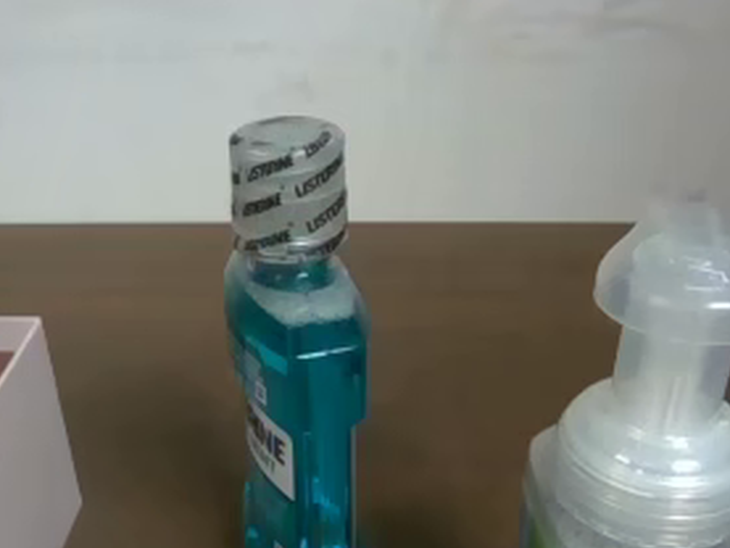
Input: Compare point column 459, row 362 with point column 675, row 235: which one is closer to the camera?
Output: point column 675, row 235
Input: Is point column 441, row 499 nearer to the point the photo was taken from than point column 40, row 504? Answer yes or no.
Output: no
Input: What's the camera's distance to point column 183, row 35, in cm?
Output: 57.7 centimeters
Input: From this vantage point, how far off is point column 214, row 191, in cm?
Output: 62.8 centimeters
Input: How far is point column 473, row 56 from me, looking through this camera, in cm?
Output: 58.1 centimeters
